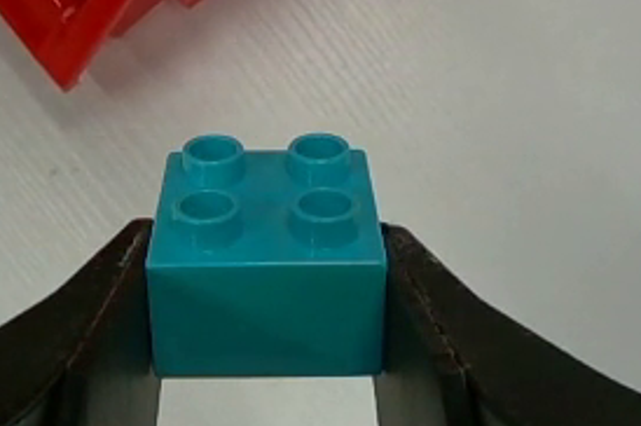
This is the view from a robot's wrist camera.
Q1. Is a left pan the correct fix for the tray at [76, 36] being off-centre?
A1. Yes.

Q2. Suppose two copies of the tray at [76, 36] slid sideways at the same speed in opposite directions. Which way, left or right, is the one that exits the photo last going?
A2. Right.

